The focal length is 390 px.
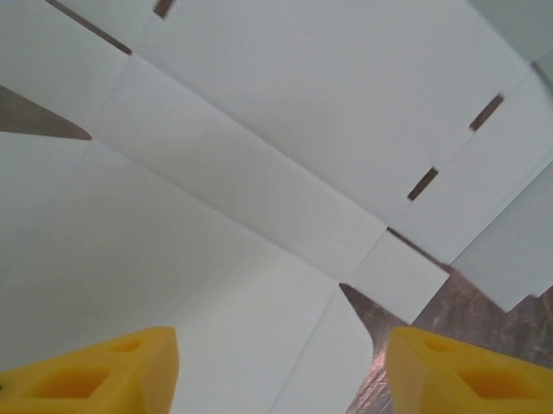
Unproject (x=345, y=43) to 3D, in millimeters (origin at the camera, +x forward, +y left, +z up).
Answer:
(170, -31, 73)

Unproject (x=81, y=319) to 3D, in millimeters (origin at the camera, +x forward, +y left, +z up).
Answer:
(183, 93, -53)

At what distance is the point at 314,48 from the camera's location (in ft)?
0.555

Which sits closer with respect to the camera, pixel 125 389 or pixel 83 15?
pixel 125 389

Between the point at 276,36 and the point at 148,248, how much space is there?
112mm

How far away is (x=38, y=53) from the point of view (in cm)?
15.6

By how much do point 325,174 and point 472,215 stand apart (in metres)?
0.086

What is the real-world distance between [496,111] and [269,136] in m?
0.111

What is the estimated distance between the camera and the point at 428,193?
19.9 centimetres

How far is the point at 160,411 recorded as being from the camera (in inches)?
3.20

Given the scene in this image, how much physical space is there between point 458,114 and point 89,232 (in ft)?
0.595

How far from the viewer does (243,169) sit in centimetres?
17.9

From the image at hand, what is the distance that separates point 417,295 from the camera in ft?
0.697

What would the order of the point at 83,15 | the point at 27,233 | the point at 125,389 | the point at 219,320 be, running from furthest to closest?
the point at 219,320 > the point at 27,233 > the point at 83,15 > the point at 125,389

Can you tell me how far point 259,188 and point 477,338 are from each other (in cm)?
19.3

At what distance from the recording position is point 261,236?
0.194 metres

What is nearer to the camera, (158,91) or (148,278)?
(158,91)

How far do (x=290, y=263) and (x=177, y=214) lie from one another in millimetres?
62

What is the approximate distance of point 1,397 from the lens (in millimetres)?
61

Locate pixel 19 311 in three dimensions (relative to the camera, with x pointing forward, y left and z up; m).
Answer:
(0.178, 0.119, -0.048)

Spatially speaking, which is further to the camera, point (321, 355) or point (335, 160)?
point (321, 355)

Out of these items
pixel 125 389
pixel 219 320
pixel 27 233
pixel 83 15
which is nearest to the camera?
pixel 125 389

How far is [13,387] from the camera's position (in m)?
0.064
